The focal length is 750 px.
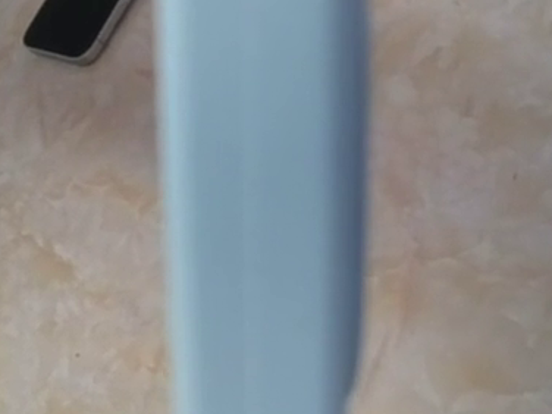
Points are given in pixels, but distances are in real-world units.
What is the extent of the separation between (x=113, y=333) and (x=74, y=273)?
0.044 metres

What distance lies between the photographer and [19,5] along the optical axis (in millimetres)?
490

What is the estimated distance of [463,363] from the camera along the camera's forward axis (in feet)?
0.877

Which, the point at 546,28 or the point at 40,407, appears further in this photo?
the point at 40,407

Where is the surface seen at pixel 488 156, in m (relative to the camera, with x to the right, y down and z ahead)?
(0.085, -0.020, 0.296)

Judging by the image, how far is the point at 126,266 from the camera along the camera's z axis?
0.354 m

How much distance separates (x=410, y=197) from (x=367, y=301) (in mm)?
46

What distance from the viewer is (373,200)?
310 mm

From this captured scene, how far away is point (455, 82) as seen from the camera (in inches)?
12.42

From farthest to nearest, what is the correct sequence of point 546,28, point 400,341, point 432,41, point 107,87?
1. point 107,87
2. point 432,41
3. point 546,28
4. point 400,341

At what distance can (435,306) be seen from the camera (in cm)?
28.1

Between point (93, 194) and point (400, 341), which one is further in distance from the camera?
point (93, 194)

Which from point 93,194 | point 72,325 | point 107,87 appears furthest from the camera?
point 107,87

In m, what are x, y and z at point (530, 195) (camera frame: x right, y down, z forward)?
(0.098, -0.004, 0.281)

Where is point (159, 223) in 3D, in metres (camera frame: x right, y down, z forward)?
(-0.056, 0.008, 0.355)

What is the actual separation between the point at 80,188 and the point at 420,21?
19.4 cm

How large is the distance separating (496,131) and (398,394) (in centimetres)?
11.2

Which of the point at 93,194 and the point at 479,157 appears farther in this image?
the point at 93,194

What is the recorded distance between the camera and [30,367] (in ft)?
1.165

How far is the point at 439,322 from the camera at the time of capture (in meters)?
0.277

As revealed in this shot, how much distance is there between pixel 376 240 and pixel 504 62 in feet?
0.308

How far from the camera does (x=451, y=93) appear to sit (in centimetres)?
31.4

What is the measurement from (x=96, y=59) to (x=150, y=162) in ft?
0.305
